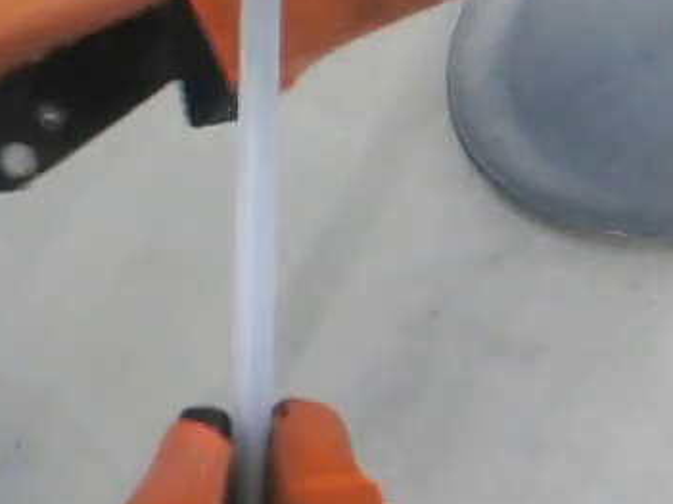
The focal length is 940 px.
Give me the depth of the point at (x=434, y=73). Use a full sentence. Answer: From where the picture was taken, the point at (x=434, y=73) is about 53.0 centimetres away.
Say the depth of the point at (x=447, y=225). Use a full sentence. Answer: The point at (x=447, y=225) appears at a camera distance of 46.2 centimetres.
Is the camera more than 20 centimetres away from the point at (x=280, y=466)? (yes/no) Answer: No.
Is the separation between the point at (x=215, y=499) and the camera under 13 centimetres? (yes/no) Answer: Yes.
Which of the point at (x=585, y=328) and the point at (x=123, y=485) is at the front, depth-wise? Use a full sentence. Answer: Between the point at (x=585, y=328) and the point at (x=123, y=485), the one that comes first in depth is the point at (x=585, y=328).
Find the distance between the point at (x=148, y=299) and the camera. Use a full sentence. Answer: From the viewpoint of this photo, the point at (x=148, y=299) is 55.9 centimetres away.
